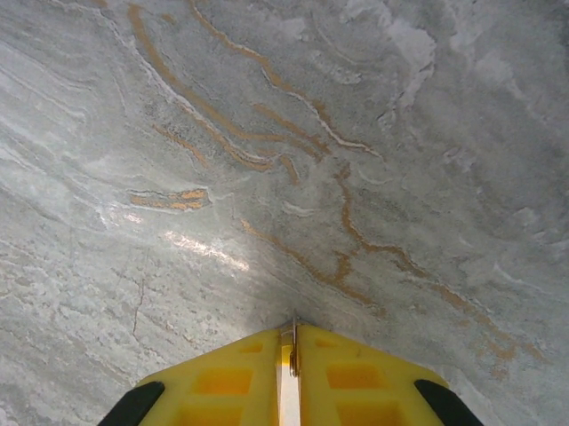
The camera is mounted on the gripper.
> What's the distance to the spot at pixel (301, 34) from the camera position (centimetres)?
The depth is 8.2 cm.
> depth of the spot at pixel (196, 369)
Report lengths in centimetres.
About 7.0 cm from the camera.
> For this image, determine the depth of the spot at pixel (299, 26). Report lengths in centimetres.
Approximately 8.2 cm.
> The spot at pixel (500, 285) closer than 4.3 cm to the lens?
no
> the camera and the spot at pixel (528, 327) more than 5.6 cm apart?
yes
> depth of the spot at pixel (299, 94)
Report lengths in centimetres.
Close to 8.6 cm.
